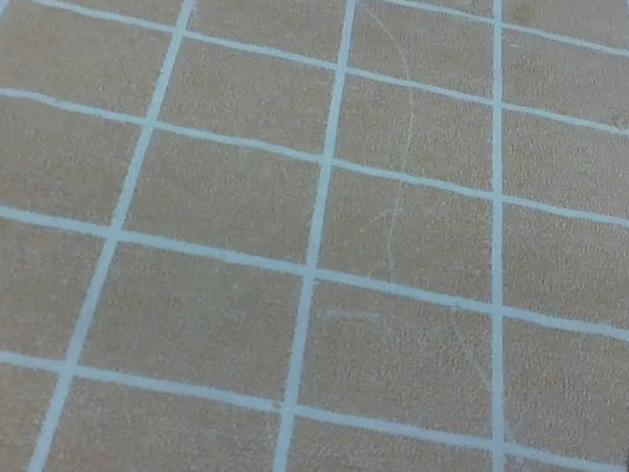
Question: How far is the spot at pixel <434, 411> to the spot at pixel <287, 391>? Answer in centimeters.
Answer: I get 3.3 centimeters.

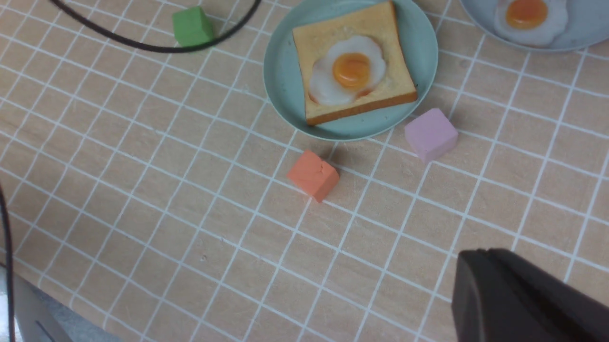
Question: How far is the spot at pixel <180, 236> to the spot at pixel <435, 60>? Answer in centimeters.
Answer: I get 33.1 centimeters.

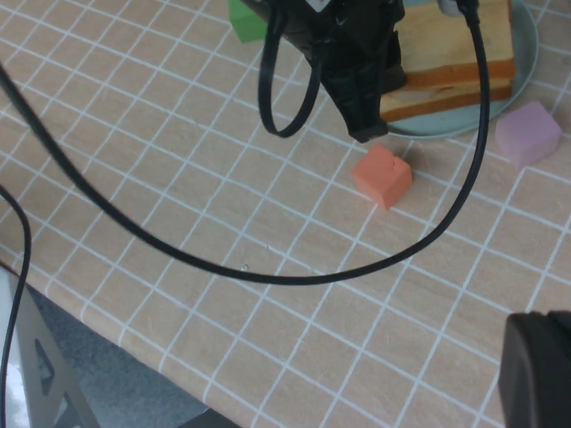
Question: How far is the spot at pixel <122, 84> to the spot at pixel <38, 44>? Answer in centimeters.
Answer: I get 15.0 centimeters.

